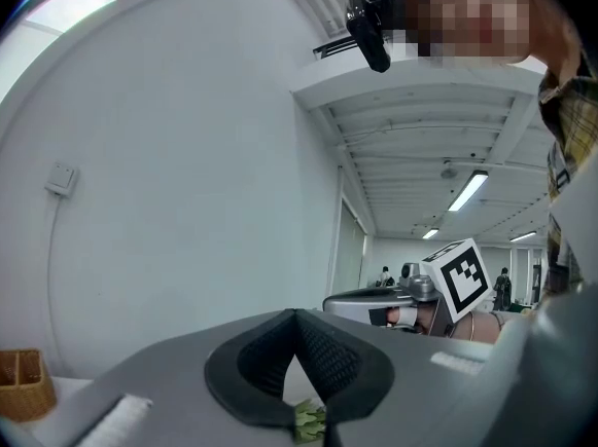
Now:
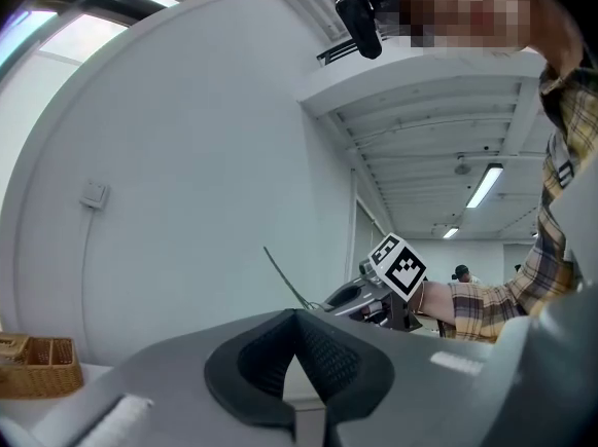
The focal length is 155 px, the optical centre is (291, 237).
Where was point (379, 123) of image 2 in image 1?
[370, 122]
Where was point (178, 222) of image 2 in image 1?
[153, 214]
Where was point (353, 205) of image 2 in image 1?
[338, 203]
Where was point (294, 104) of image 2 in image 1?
[287, 94]
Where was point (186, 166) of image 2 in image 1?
[166, 151]
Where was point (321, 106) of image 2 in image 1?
[314, 99]
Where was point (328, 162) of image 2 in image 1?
[317, 158]
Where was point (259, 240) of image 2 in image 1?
[244, 236]
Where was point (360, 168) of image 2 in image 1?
[347, 165]
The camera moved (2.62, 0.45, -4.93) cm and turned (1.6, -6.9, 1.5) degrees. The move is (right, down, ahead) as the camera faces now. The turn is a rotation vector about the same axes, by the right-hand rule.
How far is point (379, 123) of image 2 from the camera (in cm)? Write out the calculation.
Match in image 1: (370, 122)
Lens distortion: too large to triangulate
Depth by eye: about 124.0 cm
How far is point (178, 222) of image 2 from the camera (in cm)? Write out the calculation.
Match in image 1: (153, 214)
Lens distortion: too large to triangulate
Depth by eye: about 49.4 cm
